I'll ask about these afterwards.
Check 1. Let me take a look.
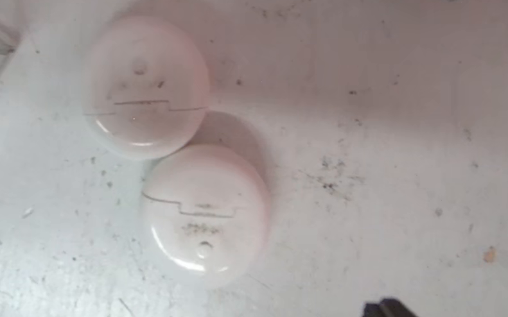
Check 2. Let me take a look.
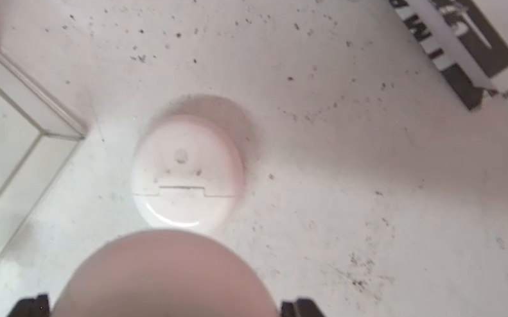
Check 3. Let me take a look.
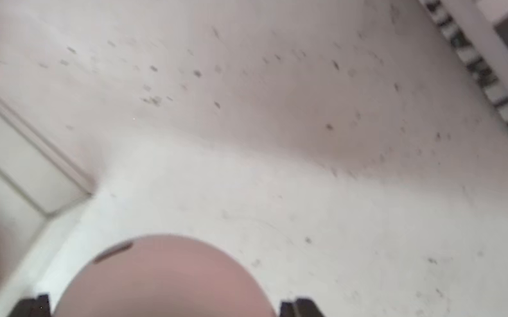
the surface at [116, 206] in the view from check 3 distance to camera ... 0.18 meters.
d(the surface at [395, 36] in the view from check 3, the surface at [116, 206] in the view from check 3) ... 0.13 meters.
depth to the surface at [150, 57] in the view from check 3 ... 0.18 meters.
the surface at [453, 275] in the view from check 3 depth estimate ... 0.19 meters.
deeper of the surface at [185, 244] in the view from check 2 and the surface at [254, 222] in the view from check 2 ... The surface at [254, 222] in the view from check 2.
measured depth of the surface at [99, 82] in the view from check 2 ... 0.20 meters.
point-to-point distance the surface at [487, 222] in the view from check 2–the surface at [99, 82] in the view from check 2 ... 0.18 meters.
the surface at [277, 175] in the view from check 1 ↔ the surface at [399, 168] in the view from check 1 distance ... 0.05 meters.
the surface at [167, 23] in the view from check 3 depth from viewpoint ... 0.18 meters.
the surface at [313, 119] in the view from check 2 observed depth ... 0.20 meters.
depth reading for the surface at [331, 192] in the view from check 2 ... 0.21 meters.
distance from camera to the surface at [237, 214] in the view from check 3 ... 0.19 meters.
